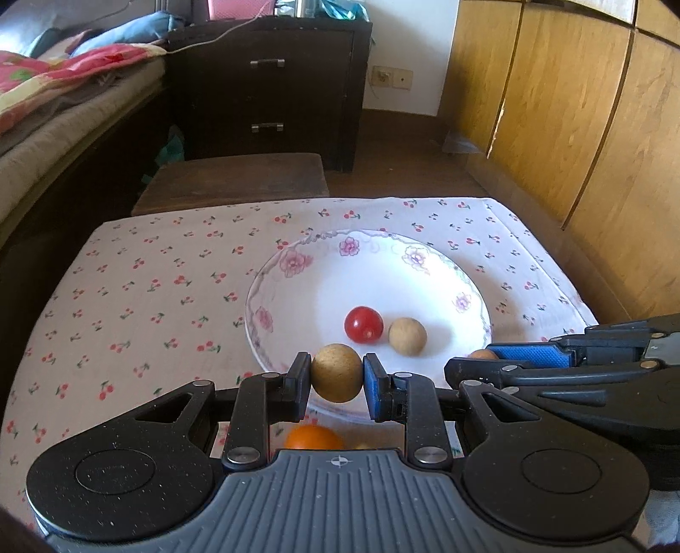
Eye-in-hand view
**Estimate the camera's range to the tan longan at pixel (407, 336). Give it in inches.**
It's about 8.6 inches away.

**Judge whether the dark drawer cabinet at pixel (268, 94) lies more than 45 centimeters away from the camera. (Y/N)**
Y.

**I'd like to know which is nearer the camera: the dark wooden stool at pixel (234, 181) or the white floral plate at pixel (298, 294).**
The white floral plate is nearer.

